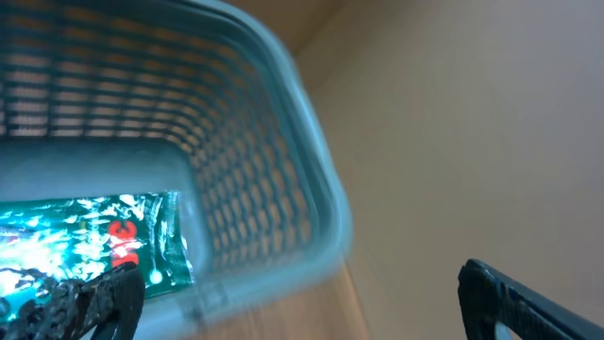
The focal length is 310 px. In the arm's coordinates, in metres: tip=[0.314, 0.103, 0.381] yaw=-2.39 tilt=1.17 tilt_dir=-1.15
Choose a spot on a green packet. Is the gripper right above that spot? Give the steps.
Green packet: at (70, 237)
Spot straight below the gripper: (165, 323)
Error right in the image ≈ -0.066 m
Error up in the image ≈ 0.107 m
Image right, in the arm's axes = (cos(yaw), sin(yaw)) = (cos(-2.39), sin(-2.39)) = (-0.731, -0.683)
Image up, in the arm's axes = (-sin(yaw), cos(yaw)) = (0.683, -0.731)
Move = error right × image right + error up × image up = -0.066 × (-0.731, -0.683) + 0.107 × (0.683, -0.731) = (0.121, -0.033) m
Goal = tip + move = (0.314, 0.103) + (0.121, -0.033) = (0.435, 0.070) m
Distance to move = √(0.121² + (-0.033)²) = 0.125 m
Lined up (within 0.02 m)? 0.125 ≥ 0.02, so no
